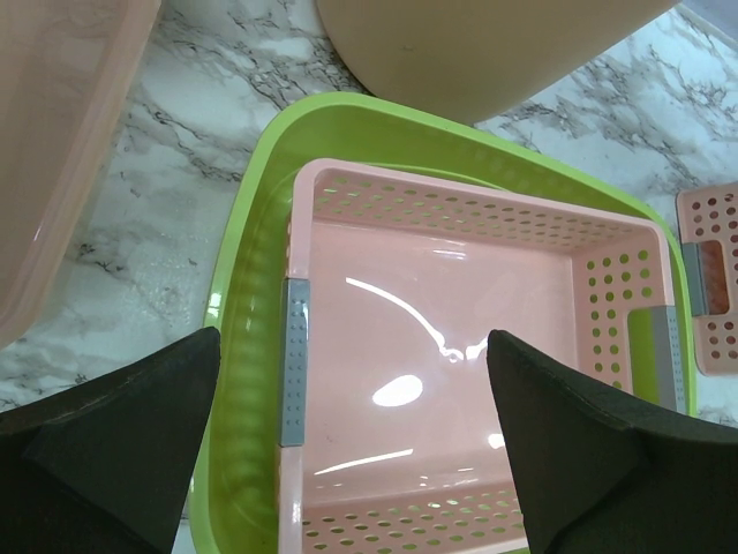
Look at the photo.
Question: Would you say the spot at pixel (x=78, y=156) or the spot at pixel (x=423, y=140) is farther from the camera?
Answer: the spot at pixel (x=423, y=140)

Question: Depth estimate for the spot at pixel (x=437, y=67), please.
Answer: 297 mm

Question: What's the depth of the spot at pixel (x=114, y=207) in this frame?
Answer: 271 mm

